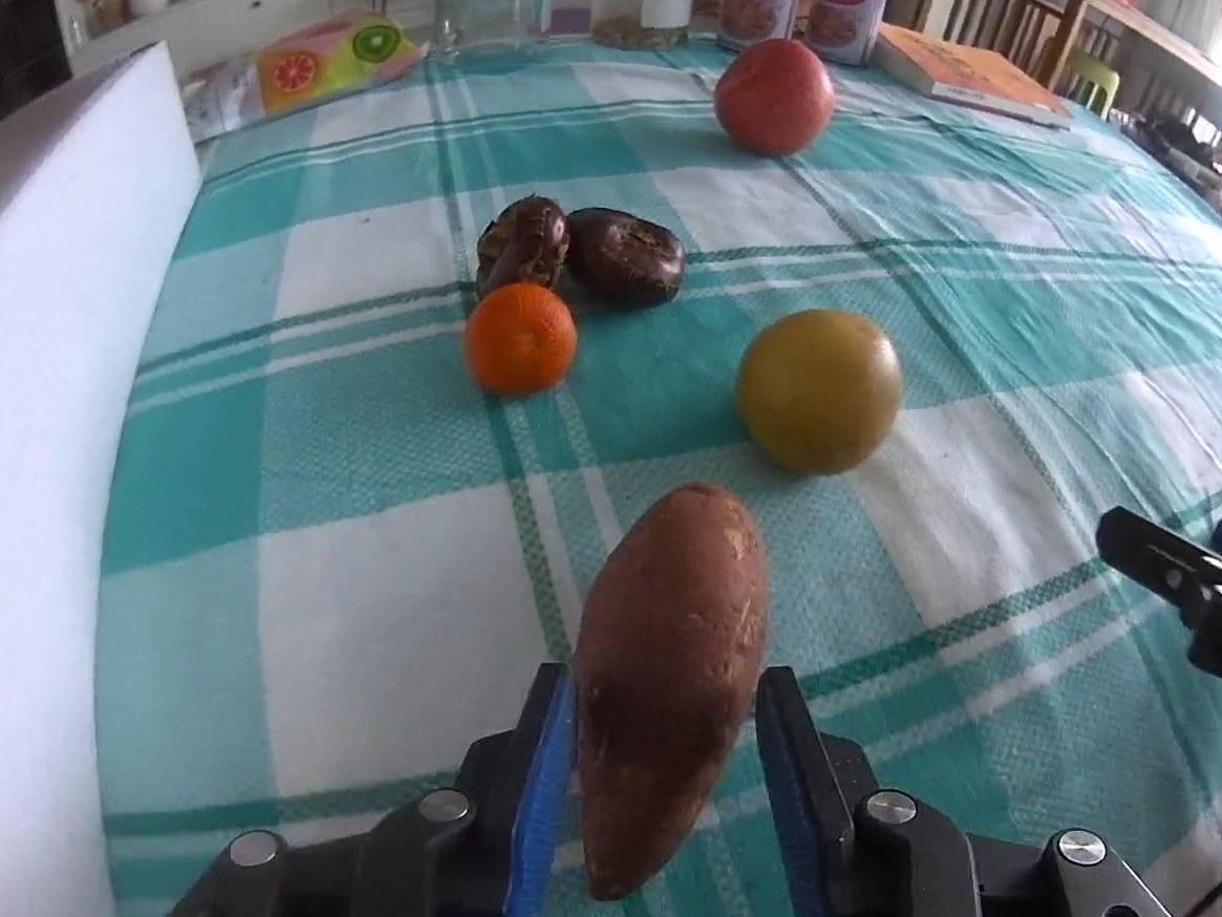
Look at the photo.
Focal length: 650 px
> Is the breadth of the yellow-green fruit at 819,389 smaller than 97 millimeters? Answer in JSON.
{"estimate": true}
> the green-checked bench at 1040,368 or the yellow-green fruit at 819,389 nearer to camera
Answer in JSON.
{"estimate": "yellow-green fruit"}
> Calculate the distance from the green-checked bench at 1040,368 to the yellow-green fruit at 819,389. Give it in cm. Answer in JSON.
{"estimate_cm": 14.9}
